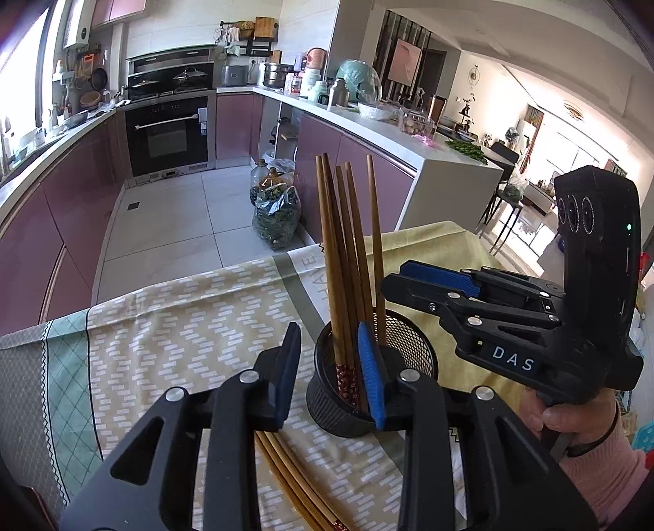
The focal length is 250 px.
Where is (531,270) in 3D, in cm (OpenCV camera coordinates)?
(258.7, 7.1, 244.7)

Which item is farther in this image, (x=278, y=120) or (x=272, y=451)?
(x=278, y=120)

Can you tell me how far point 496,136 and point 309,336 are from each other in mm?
6597

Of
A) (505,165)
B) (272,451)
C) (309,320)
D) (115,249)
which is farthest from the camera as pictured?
(505,165)

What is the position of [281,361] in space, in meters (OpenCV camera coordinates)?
(-0.018, 0.037, 0.089)

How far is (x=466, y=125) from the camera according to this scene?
367.0 cm

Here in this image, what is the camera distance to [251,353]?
23.7 centimetres

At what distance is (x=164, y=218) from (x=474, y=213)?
1.870 metres

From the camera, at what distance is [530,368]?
73 millimetres

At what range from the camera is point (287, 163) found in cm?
152.9

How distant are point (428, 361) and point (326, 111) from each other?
105.2 cm

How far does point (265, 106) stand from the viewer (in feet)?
5.380

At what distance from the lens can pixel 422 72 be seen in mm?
2818

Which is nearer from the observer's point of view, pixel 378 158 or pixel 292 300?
pixel 292 300

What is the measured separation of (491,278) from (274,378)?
0.157 meters

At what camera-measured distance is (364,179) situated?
85.8cm

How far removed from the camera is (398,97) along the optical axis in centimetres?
294.8

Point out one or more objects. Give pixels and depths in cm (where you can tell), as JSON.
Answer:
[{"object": "mesh holder", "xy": [413, 339]}, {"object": "patterned tablecloth", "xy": [163, 322], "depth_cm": 23.5}]
